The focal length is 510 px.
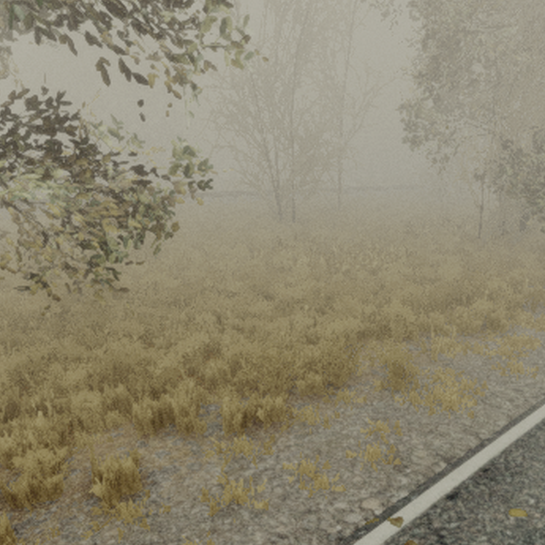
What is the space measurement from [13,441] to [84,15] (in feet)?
16.4

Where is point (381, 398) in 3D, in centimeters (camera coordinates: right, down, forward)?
(146, 169, 643)

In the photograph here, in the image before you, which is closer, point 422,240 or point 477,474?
point 477,474

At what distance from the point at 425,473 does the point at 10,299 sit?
9203 millimetres

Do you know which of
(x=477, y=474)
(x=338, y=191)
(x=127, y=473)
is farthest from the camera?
(x=338, y=191)

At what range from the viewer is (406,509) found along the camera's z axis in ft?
13.0

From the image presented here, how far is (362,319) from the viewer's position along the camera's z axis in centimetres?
954

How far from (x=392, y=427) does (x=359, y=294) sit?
195 inches

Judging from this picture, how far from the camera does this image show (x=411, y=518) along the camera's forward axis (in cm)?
383

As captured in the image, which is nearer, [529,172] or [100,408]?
[100,408]

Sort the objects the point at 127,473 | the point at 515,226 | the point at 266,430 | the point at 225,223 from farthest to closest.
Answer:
the point at 225,223 > the point at 515,226 > the point at 266,430 > the point at 127,473

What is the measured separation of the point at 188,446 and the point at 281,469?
45.8 inches

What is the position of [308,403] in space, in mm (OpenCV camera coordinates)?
(485, 1722, 6405)

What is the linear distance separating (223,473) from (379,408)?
92.1 inches

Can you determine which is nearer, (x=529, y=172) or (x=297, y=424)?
(x=297, y=424)

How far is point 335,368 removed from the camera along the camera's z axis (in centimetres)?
681

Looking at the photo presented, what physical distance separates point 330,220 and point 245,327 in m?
17.2

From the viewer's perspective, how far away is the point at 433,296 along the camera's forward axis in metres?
10.3

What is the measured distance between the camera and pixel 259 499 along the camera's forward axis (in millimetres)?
4498

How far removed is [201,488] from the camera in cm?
474

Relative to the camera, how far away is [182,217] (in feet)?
82.3

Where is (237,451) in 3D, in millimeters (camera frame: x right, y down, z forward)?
(-359, 1919, 5280)

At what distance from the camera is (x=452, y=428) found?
18.2 feet
